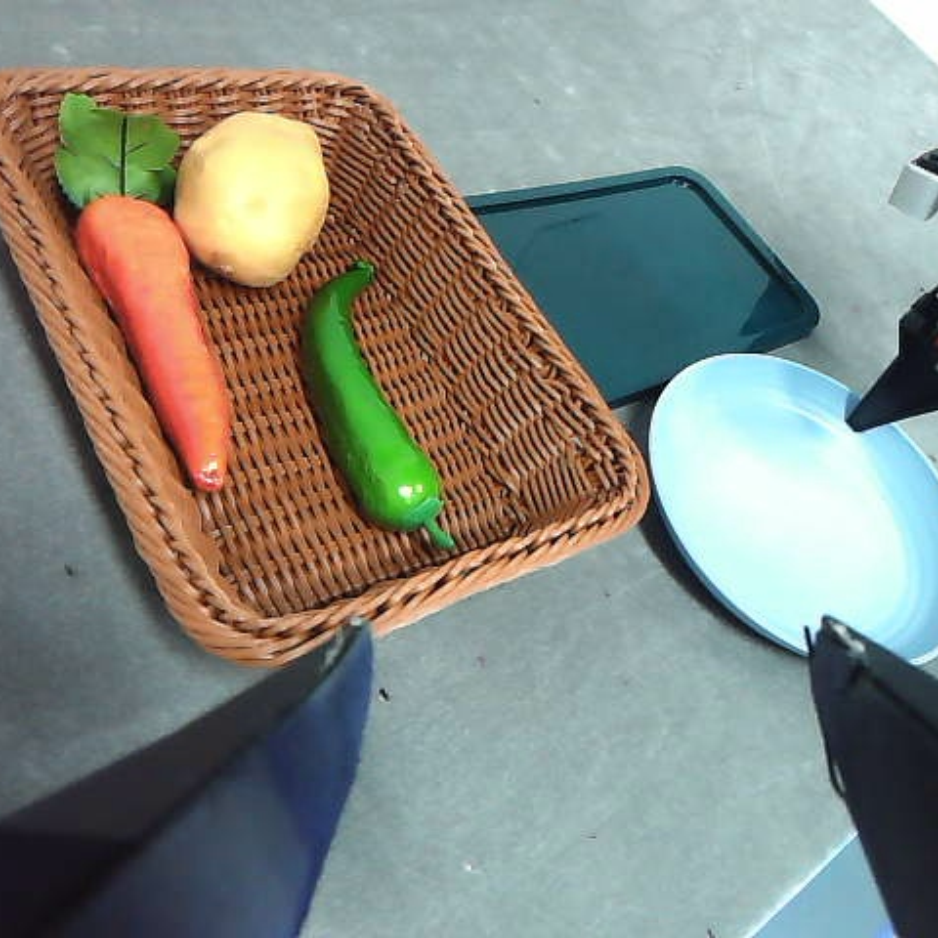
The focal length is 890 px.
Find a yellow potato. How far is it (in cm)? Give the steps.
Position in the image: (253, 184)
Endpoints: (239, 282), (263, 114)
Size in the image = √((263 − 239)² + (282 − 114)²) = 170 px
Physical size ≈ 8.0 cm
Distance = focal length × physical size ÷ size in the image = 890 × 8.0 ÷ 170 = 41.9 cm
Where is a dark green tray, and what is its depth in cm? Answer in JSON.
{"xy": [647, 272], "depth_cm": 56.7}
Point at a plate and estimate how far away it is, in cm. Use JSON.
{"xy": [808, 518], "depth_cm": 49.6}
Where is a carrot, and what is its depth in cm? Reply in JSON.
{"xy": [131, 245], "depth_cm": 36.3}
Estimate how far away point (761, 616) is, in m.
0.428
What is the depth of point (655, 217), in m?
0.605
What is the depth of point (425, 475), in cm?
36.1
